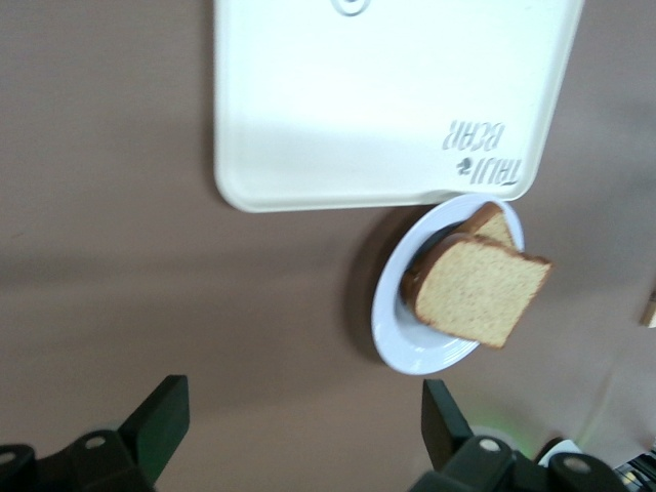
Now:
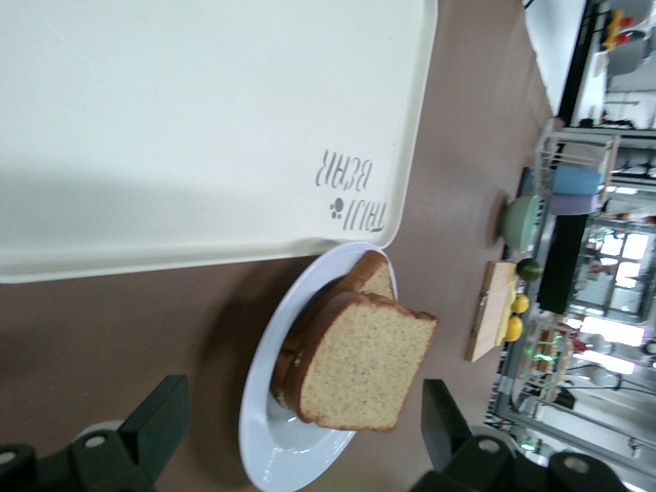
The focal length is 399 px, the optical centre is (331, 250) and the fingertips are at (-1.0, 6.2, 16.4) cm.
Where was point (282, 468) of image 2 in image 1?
[408, 357]
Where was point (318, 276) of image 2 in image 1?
[437, 219]
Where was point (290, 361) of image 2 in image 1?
[412, 279]
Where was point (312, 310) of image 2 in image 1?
[432, 244]
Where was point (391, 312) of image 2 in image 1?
[497, 251]
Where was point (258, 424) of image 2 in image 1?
[388, 321]
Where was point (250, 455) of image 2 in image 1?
[381, 340]
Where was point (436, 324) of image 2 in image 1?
[550, 268]
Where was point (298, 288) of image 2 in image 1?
[418, 227]
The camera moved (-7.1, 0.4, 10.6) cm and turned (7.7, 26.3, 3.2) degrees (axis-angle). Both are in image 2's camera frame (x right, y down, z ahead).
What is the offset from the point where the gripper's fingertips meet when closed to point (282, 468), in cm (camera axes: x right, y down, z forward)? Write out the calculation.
Same point in image 1: (408, 357)
Lens distortion: small
With the camera's turn undone = (408, 357) rotated by (-7.7, -26.3, -3.2) degrees = (228, 420)
Parallax in x = 228 - 282 = -54 px
Pixels from centre = 228 - 331 = -103 px
Depth = (focal length · move right - pixels from centre · move ahead) / parallax = (399 · (-7.1) - (-103) · 10.6) / (-54) = (-2832.9 - (-1091.8)) / (-54) = -1741.1 / (-54) = 32.2 cm
Right of the camera ≈ -4.0 cm
Down from the camera ≈ 17.8 cm
Offset = (right, down, depth) - fingertips = (-4.0, 17.8, 32.2) - (-1.0, 6.2, 16.4) = (-3.0, 11.6, 15.8) cm
Would closing now pinch that exact spot? no
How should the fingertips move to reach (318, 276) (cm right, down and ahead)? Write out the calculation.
Same point in image 1: (437, 219)
Lens distortion: small
With the camera's turn undone = (437, 219) rotated by (-7.7, -26.3, -3.2) degrees = (250, 273)
Parallax in x = 250 - 318 = -68 px
Pixels from centre = 250 - 331 = -81 px
Depth = (focal length · move right - pixels from centre · move ahead) / parallax = (399 · (-7.1) - (-81) · 10.6) / (-68) = (-2832.9 - (-858.6)) / (-68) = -1974.3 / (-68) = 29.0 cm
Right of the camera = (x - centre x) · depth / focal length = (318 - 331) · 29.0 / 399 = -0.9 cm
Down from the camera = (y - centre y) · depth / focal length = (276 - 250) · 29.0 / 399 = 1.9 cm
Offset = (right, down, depth) - fingertips = (-0.9, 1.9, 29.0) - (-1.0, 6.2, 16.4) = (0.1, -4.3, 12.6) cm
Would closing now pinch that exact spot? no
